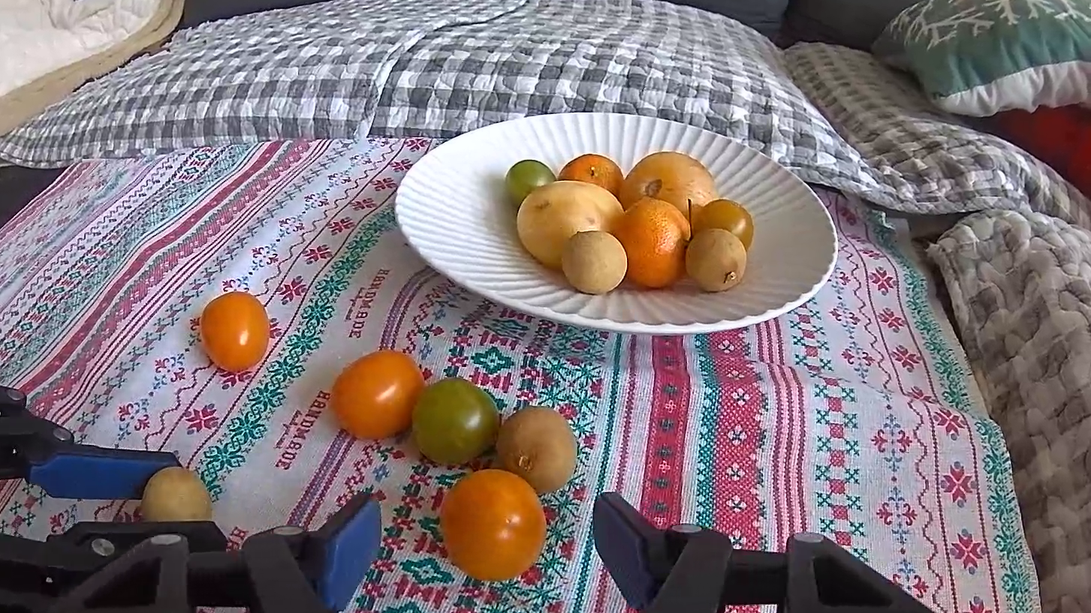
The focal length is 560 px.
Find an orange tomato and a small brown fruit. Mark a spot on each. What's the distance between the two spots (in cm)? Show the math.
Orange tomato: pixel (375, 391), depth ≈ 19.5 cm
Small brown fruit: pixel (537, 449), depth ≈ 17.5 cm
Offset in the image plane ≈ 5.8 cm
Depth offset = 19.5 − 17.5 = 2.0 cm
Straight-line distance = √(offset in the image plane² + depth offset²) = √(5.8² + 2.0²) = 6.1 cm
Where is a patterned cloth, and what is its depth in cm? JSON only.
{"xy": [838, 419], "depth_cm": 18.4}
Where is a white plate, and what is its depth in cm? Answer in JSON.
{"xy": [454, 211], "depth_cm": 26.5}
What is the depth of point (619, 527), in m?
0.108
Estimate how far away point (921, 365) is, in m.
0.210
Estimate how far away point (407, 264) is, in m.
0.269
